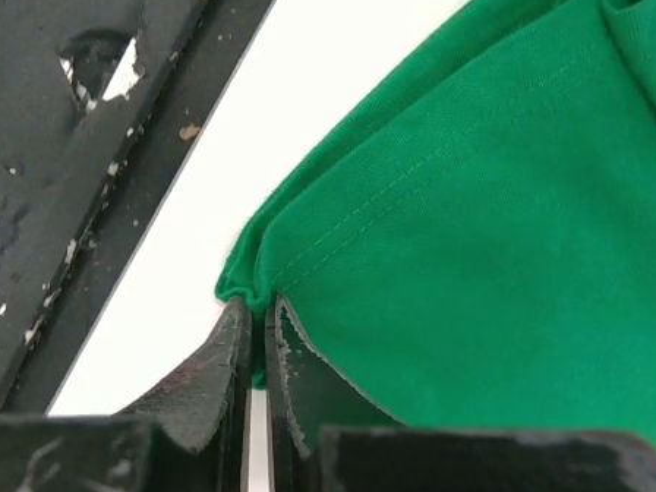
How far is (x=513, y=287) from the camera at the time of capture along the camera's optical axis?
0.165 meters

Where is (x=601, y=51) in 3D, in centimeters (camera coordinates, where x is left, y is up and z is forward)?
(-7.1, 5.1, 15.4)

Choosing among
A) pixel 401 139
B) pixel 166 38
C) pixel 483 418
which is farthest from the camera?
pixel 483 418

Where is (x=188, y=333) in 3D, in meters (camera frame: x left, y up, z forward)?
(0.037, -0.023, 0.149)

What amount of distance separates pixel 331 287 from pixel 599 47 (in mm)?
94

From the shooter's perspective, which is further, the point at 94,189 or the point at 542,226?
the point at 542,226

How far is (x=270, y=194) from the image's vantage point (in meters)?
0.147

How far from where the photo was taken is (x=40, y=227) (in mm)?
131

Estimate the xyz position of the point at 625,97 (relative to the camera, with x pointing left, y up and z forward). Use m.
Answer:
(-0.079, 0.040, 0.158)

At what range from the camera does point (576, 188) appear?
161 millimetres

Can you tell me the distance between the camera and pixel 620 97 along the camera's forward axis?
0.518 ft

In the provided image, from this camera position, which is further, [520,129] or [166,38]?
[520,129]

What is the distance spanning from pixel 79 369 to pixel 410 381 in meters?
0.090

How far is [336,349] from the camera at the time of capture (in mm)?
157

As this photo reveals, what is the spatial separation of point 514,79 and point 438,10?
2.7 centimetres

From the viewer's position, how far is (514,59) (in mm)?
151

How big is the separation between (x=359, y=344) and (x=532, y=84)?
0.083 meters

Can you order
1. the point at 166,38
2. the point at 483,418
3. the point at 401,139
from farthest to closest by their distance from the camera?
the point at 483,418
the point at 401,139
the point at 166,38

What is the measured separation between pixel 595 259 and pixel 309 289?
82 mm

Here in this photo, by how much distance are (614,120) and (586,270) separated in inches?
1.63

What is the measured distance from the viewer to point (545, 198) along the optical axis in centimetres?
16.0

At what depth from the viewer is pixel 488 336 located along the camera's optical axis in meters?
0.167
